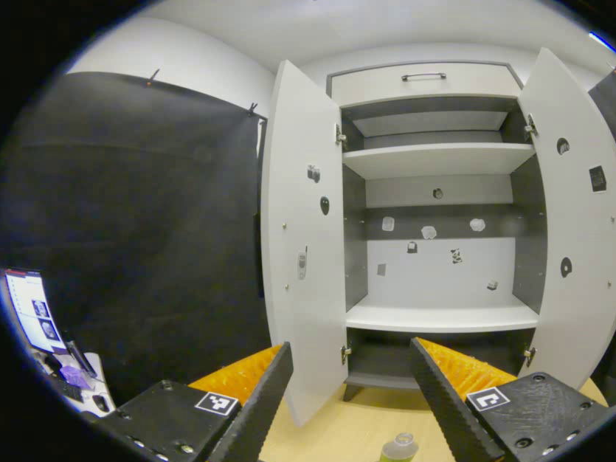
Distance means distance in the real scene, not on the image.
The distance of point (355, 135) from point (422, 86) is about 26 centimetres.
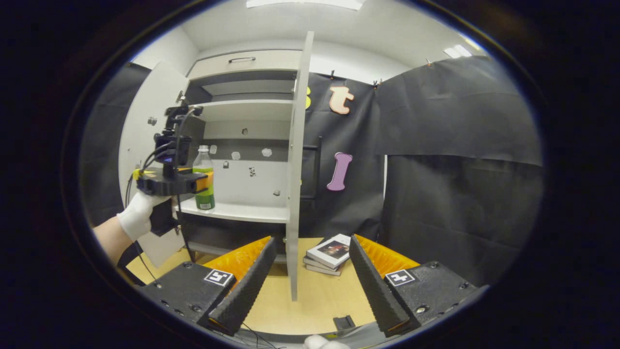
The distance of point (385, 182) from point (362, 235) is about 51 centimetres.
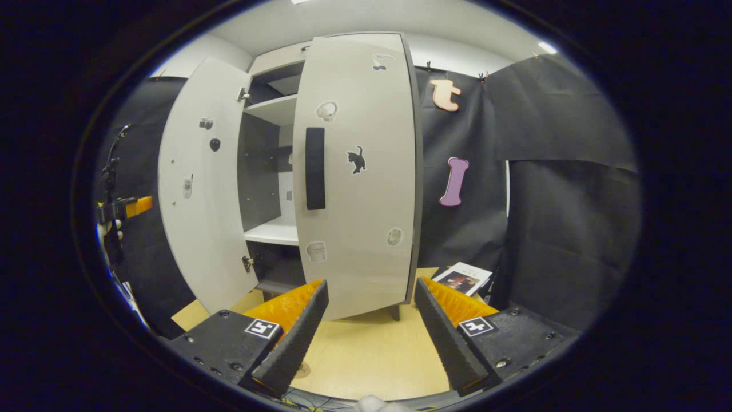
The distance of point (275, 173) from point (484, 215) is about 110 centimetres.
